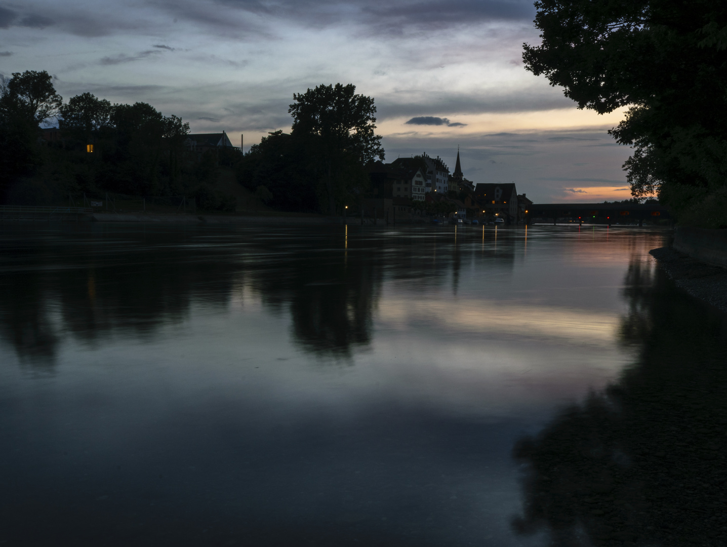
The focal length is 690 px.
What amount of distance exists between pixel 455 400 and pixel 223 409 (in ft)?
6.19

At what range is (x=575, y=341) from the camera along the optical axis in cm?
853

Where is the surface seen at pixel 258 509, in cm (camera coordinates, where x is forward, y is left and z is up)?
(356, 54, -122)

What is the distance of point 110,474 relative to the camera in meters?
4.02

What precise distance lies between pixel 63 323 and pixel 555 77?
2311cm

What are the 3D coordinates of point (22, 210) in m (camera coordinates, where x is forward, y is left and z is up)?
(62.56, 30.80, 5.65)

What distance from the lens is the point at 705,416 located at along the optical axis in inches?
208

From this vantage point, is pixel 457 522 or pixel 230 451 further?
pixel 230 451

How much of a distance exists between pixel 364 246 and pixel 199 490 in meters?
29.8

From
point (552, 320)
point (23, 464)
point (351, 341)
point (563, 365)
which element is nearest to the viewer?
point (23, 464)

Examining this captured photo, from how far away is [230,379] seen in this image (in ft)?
21.1

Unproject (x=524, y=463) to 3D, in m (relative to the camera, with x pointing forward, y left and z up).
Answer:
(4.25, -0.99, -1.16)

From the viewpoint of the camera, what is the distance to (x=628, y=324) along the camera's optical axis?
992 centimetres

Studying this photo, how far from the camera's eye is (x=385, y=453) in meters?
4.41

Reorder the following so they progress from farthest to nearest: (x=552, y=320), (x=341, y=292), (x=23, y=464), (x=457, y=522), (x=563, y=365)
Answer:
(x=341, y=292), (x=552, y=320), (x=563, y=365), (x=23, y=464), (x=457, y=522)

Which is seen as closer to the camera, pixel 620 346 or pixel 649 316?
pixel 620 346

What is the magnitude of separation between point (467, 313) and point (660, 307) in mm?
3636

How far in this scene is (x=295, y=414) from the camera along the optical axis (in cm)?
525

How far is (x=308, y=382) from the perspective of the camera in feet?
20.6

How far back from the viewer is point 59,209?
66625mm

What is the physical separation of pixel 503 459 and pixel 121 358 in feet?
14.9

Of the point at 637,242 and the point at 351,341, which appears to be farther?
the point at 637,242

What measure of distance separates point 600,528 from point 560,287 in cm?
1190
